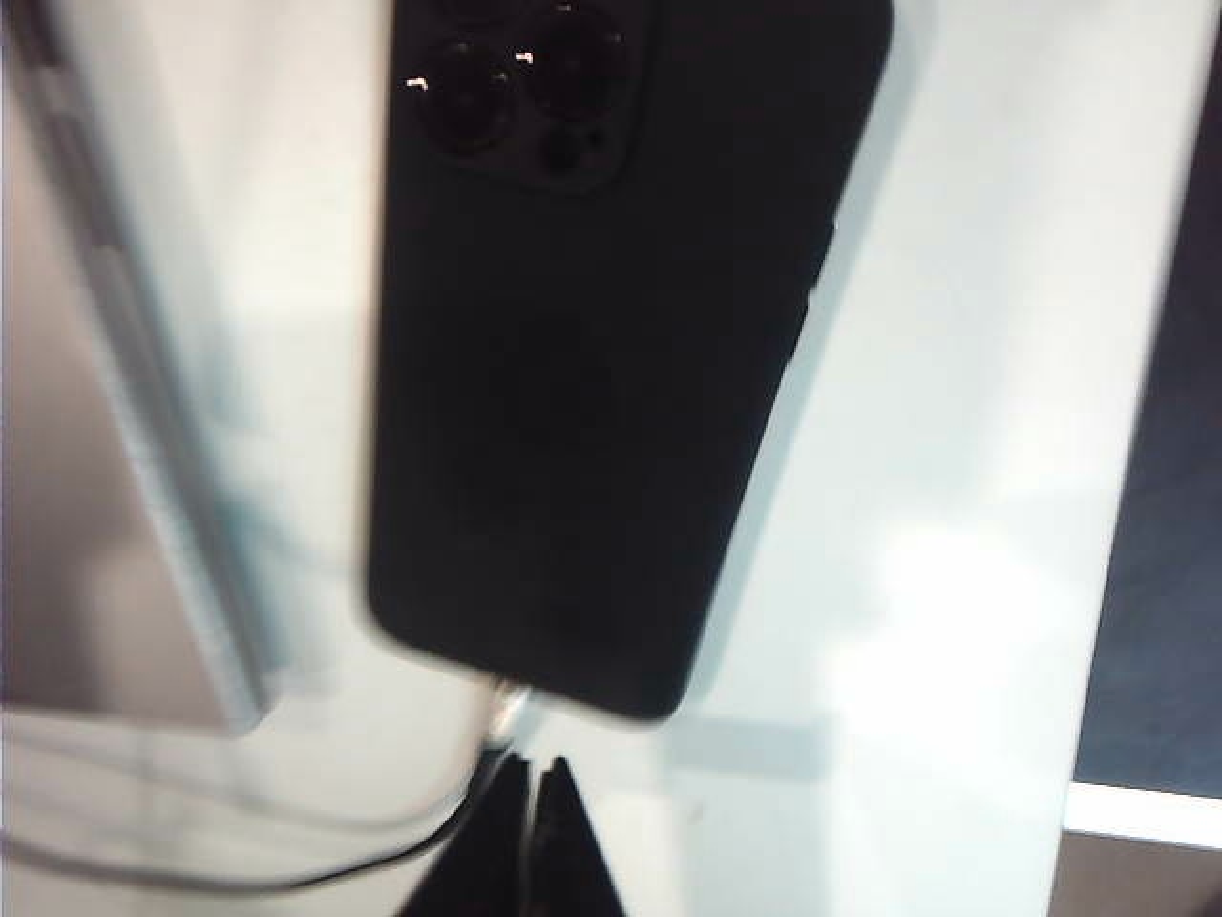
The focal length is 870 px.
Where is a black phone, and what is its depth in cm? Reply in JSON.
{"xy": [617, 172], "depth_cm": 15.1}
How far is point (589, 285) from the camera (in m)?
0.162
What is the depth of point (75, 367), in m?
0.187
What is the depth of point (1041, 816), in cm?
20.2
